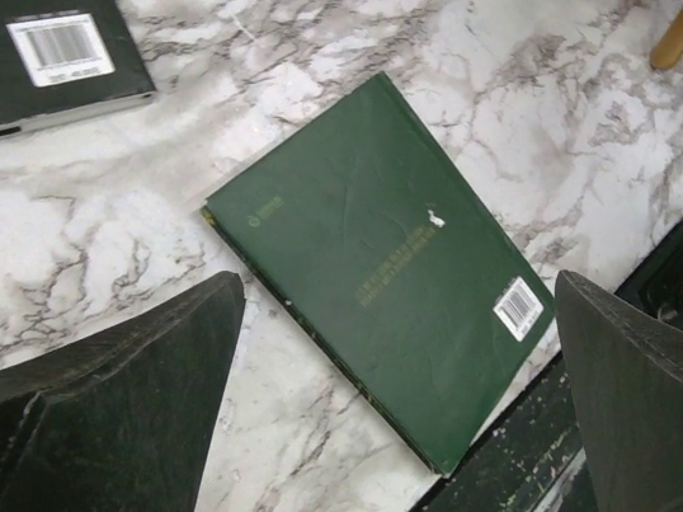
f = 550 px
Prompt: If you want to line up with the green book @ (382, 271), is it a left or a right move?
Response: left

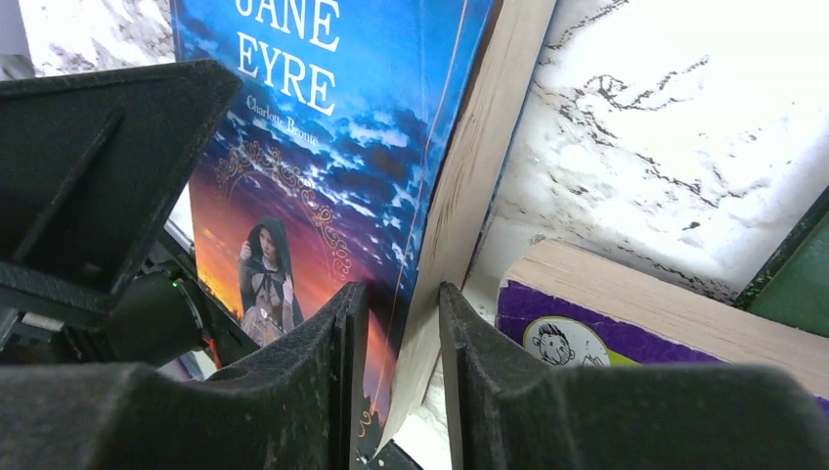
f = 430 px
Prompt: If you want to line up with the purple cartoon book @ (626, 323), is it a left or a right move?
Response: right

